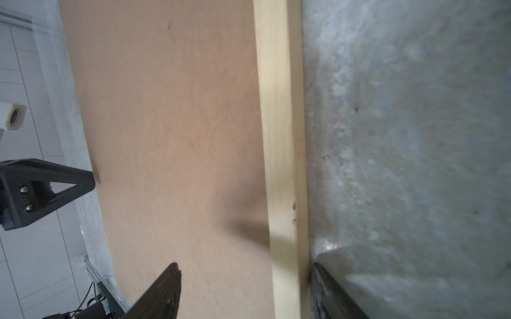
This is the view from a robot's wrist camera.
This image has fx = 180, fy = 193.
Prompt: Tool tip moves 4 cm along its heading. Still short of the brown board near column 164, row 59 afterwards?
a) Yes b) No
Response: a

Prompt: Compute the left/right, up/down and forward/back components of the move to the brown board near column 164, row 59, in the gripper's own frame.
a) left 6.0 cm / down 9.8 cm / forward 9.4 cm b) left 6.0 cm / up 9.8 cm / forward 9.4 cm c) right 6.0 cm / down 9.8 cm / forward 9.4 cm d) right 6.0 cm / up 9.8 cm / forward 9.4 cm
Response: b

